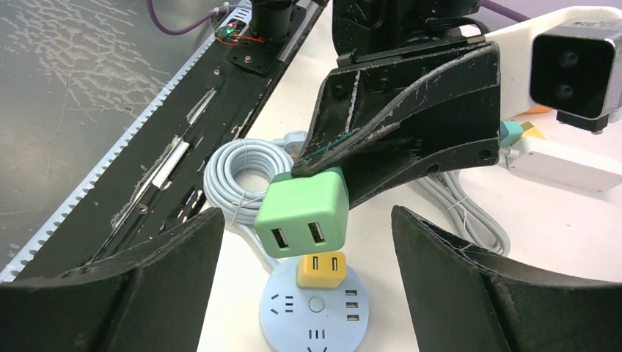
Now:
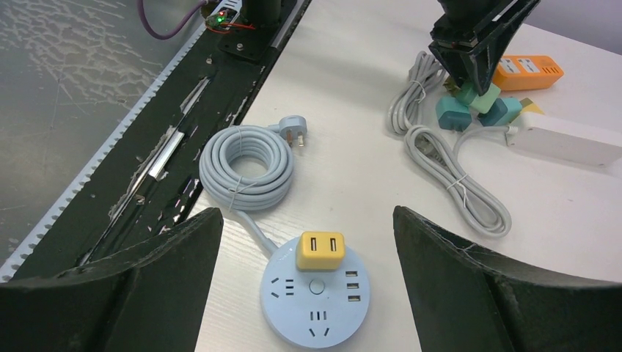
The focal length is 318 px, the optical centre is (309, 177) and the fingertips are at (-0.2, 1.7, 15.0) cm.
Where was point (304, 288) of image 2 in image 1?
[304, 306]
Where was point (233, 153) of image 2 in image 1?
[238, 166]
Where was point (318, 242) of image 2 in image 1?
[320, 261]
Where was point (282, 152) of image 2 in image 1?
[286, 166]
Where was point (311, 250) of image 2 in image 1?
[312, 269]
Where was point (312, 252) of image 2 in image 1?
[314, 271]
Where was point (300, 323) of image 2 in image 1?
[298, 341]
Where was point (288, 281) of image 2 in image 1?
[288, 298]
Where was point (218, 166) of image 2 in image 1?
[222, 179]
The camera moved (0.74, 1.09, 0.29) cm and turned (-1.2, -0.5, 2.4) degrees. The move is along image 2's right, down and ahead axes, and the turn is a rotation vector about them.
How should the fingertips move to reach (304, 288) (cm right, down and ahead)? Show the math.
Same point in image 1: (304, 306)
Lens distortion: small
Without the rotation = (304, 306) rotated by (1.2, 0.5, -2.4) degrees = (312, 298)
Disparity in y = 298 − 288 = 10 px
Pixels from centre = 298 − 177 = 121 px
Depth = (focal length × move down − pixels from centre × move ahead) ÷ disparity = (318 × 1.09 − 121 × 0.29) ÷ 10 = (346.62 − 35.09) ÷ 10 = 311.53 ÷ 10 = 31.2 cm
Right of the camera = (x − centre x) × depth ÷ focal length = (304 − 309) × 31.2 ÷ 318 = -0.5 cm
Down from the camera = (y − centre y) × depth ÷ focal length = (288 − 177) × 31.2 ÷ 318 = 10.9 cm
Offset = (right, down, depth) − fingertips = (-0.5, 10.9, 31.2) − (-0.2, 1.7, 15.0) = (-0.3, 9.2, 16.2) cm
Between the fingers? no
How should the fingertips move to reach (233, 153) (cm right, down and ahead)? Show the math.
Same point in image 1: (238, 166)
Lens distortion: small
Without the rotation = (238, 166) rotated by (1.2, 0.5, -2.4) degrees = (240, 162)
Disparity in y = 162 − 153 = 9 px, too small to triangulate
Depth ≈ 38.4 cm
Right of the camera = (x − centre x) × depth ÷ focal length = (233 − 309) × 38.4 ÷ 318 = -9.2 cm
Down from the camera = (y − centre y) × depth ÷ focal length = (153 − 177) × 38.4 ÷ 318 = -2.9 cm
Offset = (right, down, depth) − fingertips = (-9.2, -2.9, 38.4) − (-0.2, 1.7, 15.0) = (-9.0, -4.6, 23.4) cm
Between the fingers? no
